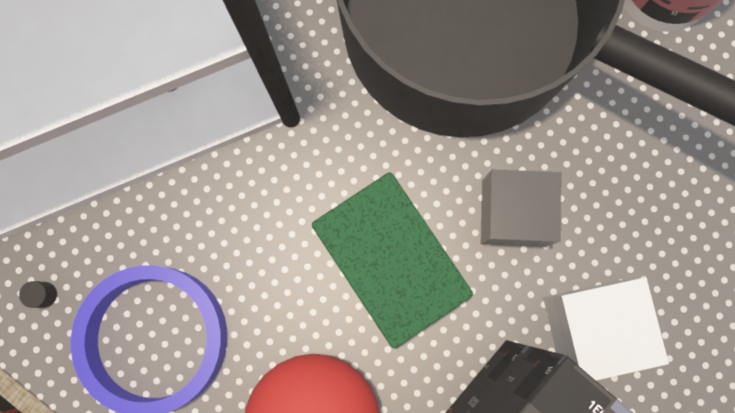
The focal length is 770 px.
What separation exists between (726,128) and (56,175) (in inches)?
17.67

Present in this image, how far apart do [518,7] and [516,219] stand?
157mm

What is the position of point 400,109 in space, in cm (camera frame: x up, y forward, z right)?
(6.2, 49.2, 2.1)

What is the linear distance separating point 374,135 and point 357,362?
152 mm

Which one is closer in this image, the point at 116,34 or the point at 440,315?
the point at 116,34

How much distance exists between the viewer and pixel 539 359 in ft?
1.259

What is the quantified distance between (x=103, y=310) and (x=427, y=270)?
21.2 cm

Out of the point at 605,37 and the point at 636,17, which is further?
the point at 636,17

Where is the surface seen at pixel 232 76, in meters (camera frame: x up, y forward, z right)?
(0.087, 0.516, -0.090)

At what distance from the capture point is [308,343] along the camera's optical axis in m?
0.505

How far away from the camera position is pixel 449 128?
49.7cm

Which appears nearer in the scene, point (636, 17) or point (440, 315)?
point (440, 315)

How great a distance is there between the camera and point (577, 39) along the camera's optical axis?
20.60 inches

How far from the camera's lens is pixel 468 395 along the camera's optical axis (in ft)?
1.561

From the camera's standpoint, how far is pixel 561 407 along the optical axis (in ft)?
1.120

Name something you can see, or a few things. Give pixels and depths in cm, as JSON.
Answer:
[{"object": "sponge", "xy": [392, 260], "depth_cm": 48.2}, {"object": "cube", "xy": [607, 327], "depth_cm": 45.4}, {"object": "cap", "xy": [38, 294], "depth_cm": 49.2}, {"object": "block", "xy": [521, 207], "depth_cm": 47.2}]

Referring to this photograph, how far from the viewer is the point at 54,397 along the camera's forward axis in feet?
1.647

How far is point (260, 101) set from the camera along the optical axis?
51.4cm
